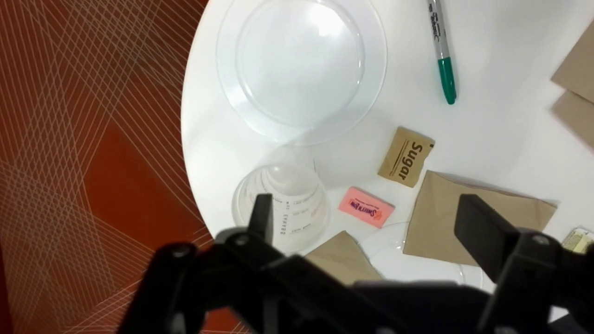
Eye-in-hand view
Looking at the gripper camera image, is the brown packet at (408, 157) wider than 20 mm? (yes/no)

yes

Does the pink sweetener packet at (366, 207) measure wider than 20 mm? (yes/no)

yes

For horizontal centring in the photo, must the brown packet at (408, 157) travel left or right?

left

